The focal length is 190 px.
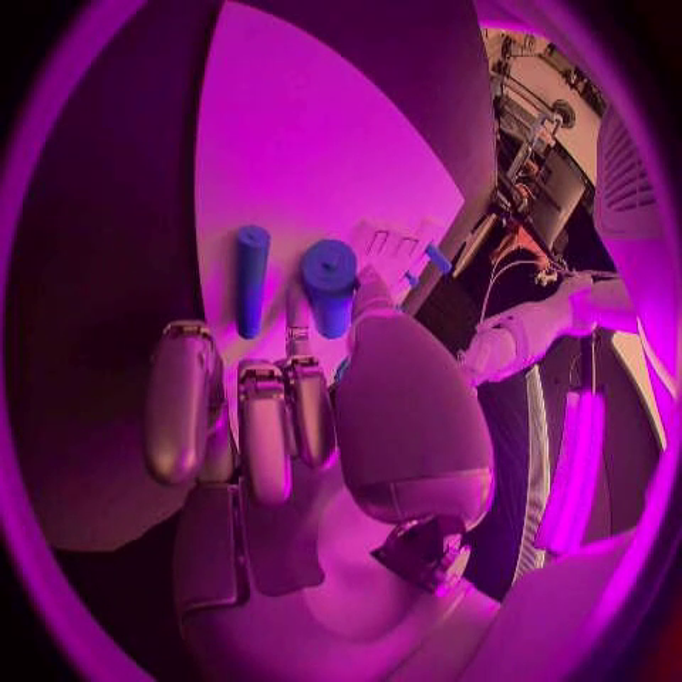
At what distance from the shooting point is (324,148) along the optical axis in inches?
2.85

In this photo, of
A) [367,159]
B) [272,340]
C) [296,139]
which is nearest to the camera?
[296,139]

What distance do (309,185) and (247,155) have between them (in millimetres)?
34

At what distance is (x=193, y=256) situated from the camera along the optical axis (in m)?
0.067

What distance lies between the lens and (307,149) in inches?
2.69

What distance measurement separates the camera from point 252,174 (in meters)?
0.061

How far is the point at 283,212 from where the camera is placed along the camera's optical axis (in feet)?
0.274

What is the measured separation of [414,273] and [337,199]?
0.800 feet

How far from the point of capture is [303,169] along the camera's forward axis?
0.074 m

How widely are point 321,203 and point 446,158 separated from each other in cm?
15.3

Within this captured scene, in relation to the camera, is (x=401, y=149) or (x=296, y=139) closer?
(x=296, y=139)

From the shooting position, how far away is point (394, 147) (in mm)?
95

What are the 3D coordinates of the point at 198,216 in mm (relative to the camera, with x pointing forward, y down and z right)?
(56, -38, -53)

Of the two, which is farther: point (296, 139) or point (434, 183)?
point (434, 183)

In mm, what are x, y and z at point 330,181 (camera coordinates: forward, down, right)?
(88, -67, -3)

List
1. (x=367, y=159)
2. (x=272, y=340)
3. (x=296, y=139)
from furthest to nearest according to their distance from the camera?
(x=272, y=340)
(x=367, y=159)
(x=296, y=139)

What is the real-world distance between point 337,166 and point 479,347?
387mm

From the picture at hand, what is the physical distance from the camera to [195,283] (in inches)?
2.95

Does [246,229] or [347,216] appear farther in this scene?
[347,216]

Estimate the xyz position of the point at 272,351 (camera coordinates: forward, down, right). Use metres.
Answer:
(0.158, 0.008, -0.054)

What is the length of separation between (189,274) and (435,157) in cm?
19.7

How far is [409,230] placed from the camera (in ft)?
0.617

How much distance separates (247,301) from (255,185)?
42 millimetres
